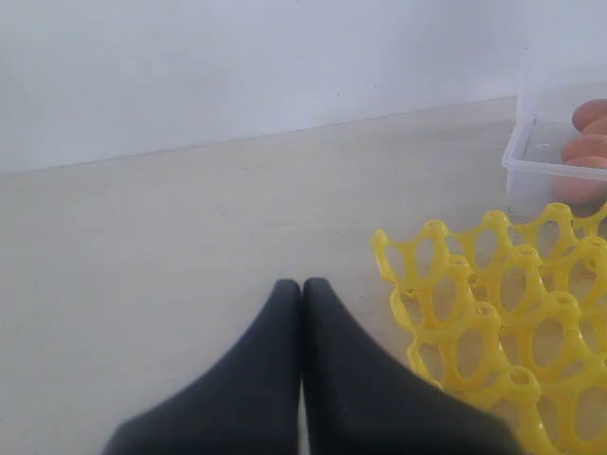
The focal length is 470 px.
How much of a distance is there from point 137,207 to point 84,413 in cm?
27.4

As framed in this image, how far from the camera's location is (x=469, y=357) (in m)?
0.319

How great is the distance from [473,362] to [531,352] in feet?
0.134

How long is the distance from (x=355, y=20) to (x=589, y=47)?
0.352 m

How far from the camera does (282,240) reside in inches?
18.22

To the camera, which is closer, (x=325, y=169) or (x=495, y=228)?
(x=495, y=228)

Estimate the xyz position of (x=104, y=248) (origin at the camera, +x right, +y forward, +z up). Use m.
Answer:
(-0.205, 0.489, -0.044)

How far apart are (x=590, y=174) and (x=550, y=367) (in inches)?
7.06

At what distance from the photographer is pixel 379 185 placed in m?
0.532

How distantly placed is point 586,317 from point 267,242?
0.890ft

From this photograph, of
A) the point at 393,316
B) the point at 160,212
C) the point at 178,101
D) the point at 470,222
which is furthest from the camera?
the point at 178,101

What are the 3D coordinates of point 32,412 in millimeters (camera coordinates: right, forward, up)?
(-190, 332, -146)

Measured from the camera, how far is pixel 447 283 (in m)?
0.373

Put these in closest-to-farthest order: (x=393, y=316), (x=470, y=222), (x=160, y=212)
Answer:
(x=393, y=316), (x=470, y=222), (x=160, y=212)

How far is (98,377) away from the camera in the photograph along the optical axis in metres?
0.352

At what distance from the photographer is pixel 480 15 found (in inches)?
25.15

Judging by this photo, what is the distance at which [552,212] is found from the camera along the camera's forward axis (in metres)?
0.380

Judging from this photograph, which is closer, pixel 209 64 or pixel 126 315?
pixel 126 315

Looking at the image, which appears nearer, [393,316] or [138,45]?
[393,316]

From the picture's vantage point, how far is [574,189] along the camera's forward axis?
41.9 centimetres

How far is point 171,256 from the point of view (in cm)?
46.4

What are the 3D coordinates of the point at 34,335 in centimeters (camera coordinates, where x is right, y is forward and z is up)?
(-22.5, 39.8, -10.8)

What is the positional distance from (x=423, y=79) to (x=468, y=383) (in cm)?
48.7
